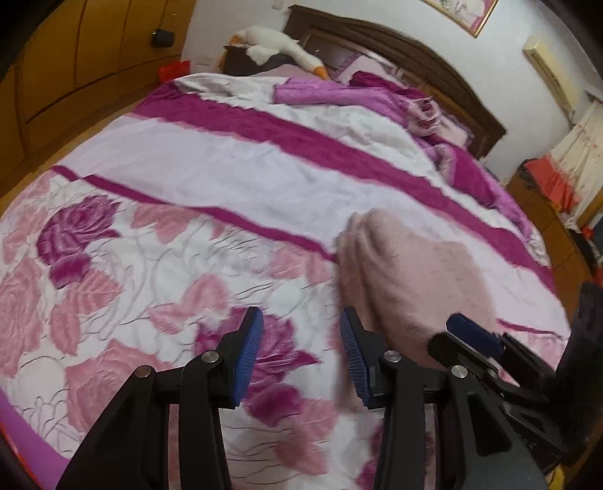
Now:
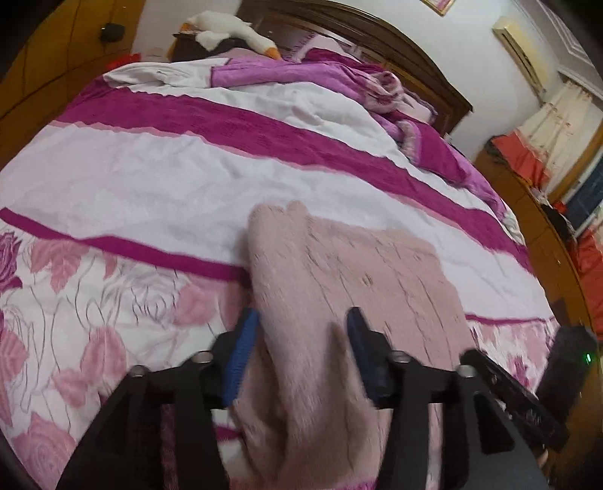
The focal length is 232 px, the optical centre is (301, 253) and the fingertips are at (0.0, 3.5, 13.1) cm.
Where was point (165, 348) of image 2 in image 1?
[262, 293]
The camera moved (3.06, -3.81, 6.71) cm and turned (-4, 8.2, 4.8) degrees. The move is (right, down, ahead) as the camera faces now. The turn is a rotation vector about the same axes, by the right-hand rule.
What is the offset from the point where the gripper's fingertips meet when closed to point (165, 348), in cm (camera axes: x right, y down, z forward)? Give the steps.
Match in image 1: (262, 293)
Lens distortion: too large to triangulate
Estimated depth: about 12.3 cm
Right of the camera: about -8.9 cm
Down from the camera: about 6.2 cm
From the fingertips = (right, down, depth) - fingertips = (-8.9, 6.2, 12.3) - (0.0, 3.5, 13.1) = (-8.9, 2.7, -0.8) cm
Between the fingers? no
